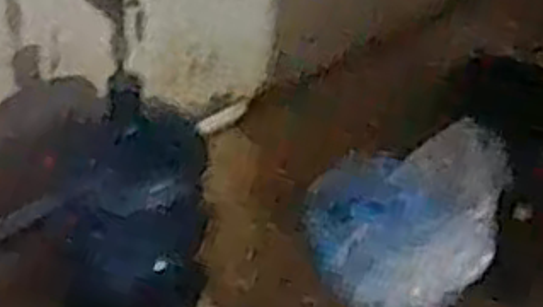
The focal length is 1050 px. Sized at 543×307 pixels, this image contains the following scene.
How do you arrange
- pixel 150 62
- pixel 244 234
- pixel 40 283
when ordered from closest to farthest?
1. pixel 40 283
2. pixel 150 62
3. pixel 244 234

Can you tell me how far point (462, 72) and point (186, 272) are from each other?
34.64 inches

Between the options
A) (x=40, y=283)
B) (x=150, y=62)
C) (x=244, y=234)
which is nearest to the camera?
(x=40, y=283)

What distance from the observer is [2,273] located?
173.1 centimetres

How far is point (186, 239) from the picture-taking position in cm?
179.7

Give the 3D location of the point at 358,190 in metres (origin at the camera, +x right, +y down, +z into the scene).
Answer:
(0.163, 0.069, 1.978)

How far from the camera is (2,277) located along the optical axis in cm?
173.1

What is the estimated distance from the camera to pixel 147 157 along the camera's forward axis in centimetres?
176.0

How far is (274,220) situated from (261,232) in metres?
0.041

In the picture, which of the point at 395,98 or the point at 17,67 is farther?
the point at 395,98

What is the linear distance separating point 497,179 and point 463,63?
546mm

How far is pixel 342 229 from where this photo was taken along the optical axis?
197.0 cm

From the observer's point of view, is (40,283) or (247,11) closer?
(40,283)

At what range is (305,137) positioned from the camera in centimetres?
247.4

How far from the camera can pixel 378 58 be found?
7.914 ft

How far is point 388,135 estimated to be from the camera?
7.933 ft

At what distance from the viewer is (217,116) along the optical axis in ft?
7.529

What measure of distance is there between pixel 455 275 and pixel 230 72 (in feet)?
2.151

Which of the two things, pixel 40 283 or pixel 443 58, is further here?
pixel 443 58

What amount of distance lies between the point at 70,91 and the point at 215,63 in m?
0.334

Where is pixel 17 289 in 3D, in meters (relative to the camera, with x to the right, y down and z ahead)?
(-0.406, 0.217, 1.737)

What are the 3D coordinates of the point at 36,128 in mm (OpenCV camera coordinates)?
(-416, -45, 1909)

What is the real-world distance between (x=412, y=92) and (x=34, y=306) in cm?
103.6
